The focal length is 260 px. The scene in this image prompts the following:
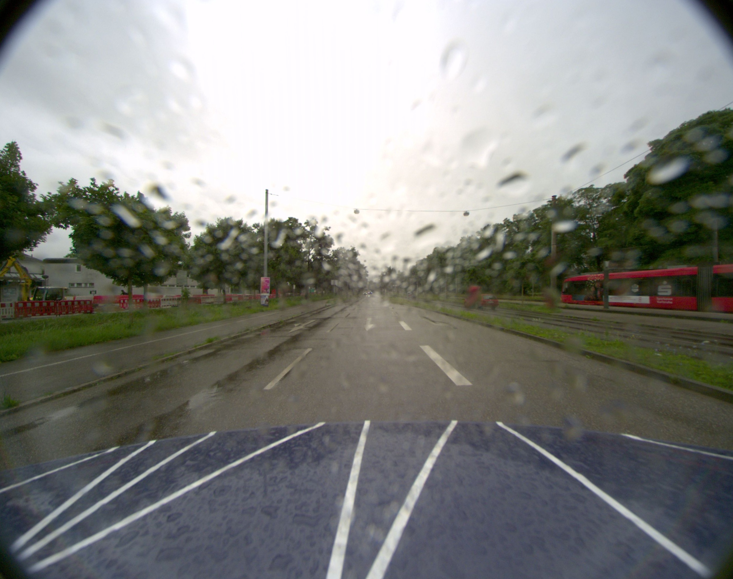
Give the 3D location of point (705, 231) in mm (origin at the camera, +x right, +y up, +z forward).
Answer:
(31991, 5765, 24387)

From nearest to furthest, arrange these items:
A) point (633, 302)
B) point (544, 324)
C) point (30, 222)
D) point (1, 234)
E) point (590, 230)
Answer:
point (544, 324), point (1, 234), point (30, 222), point (633, 302), point (590, 230)

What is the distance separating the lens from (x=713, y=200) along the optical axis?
2526cm

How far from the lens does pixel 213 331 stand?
36.1 feet

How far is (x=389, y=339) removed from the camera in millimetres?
8885

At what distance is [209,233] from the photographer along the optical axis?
100ft

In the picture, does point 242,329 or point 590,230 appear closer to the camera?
point 242,329

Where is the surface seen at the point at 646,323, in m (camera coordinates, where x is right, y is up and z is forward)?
(13.97, -1.58, 12.90)

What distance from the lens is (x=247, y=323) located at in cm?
1366

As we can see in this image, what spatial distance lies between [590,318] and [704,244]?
2265 cm

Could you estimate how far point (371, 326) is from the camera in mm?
12124

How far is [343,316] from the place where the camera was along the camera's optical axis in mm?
17815

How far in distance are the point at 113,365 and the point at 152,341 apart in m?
3.15

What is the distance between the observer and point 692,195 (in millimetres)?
23856

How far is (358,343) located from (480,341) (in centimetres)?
385

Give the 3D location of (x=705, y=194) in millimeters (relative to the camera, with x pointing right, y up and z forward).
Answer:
(30451, 8781, 23189)

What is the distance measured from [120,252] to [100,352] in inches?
149

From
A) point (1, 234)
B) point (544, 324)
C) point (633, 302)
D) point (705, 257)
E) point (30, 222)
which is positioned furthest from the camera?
point (705, 257)

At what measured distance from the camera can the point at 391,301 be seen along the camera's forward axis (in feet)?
111

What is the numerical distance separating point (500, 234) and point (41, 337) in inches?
3017

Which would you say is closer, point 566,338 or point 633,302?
point 566,338

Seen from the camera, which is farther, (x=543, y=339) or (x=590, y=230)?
(x=590, y=230)

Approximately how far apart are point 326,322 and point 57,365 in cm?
953
